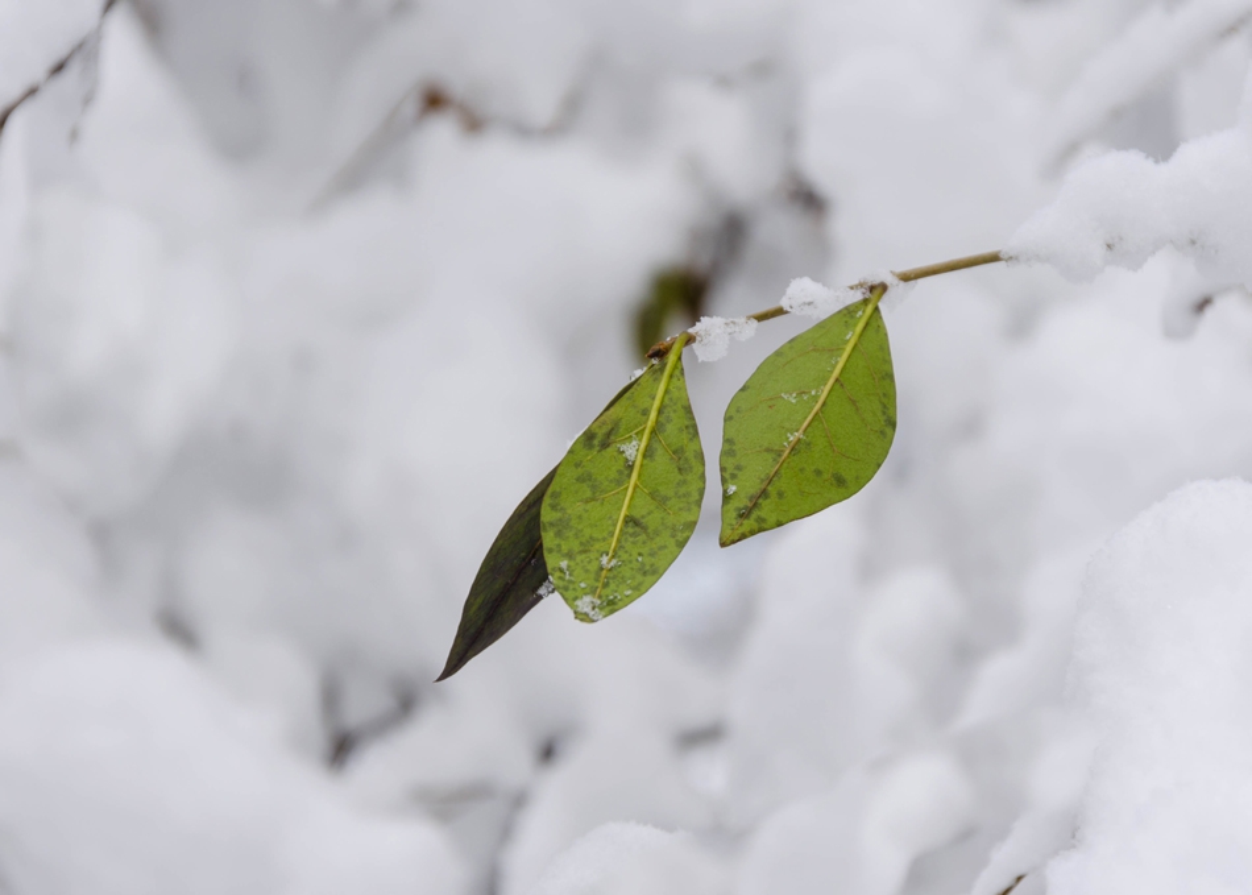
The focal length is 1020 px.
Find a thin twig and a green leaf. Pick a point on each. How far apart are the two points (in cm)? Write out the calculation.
Thin twig: pixel (861, 286), depth ≈ 16.5 cm
Green leaf: pixel (506, 577), depth ≈ 16.0 cm
Offset across the image ≈ 7.4 cm
Depth offset = 16.5 − 16.0 = 0.5 cm
Distance = √(offset across the image² + depth offset²) = √(7.4² + 0.5²) = 7.4 cm
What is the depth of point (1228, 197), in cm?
17.5
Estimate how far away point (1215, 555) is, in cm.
16.6
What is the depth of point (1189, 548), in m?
0.168
